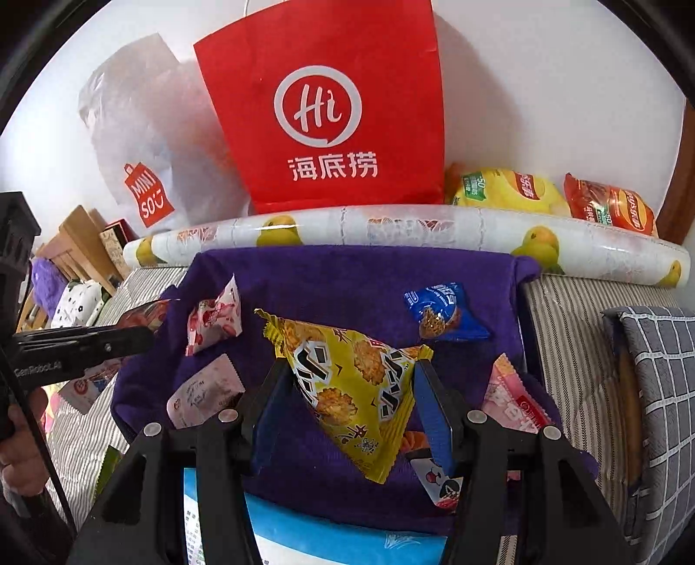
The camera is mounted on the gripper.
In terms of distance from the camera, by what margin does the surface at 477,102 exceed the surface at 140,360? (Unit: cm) Along the optical axis, the surface at 477,102 is offset behind the surface at 140,360 by 5.3 cm.
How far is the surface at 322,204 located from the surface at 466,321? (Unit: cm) The straight-line distance between the surface at 322,204 and the surface at 466,321 is 19.3 cm.
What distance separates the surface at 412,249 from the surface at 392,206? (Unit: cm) The surface at 412,249 and the surface at 392,206 sit about 4.3 cm from each other.
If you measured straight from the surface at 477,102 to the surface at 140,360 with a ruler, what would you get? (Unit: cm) Measured point to point, the surface at 477,102 and the surface at 140,360 are 46.0 cm apart.
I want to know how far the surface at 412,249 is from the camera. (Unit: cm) In camera coordinates, the surface at 412,249 has a depth of 22.5 cm.
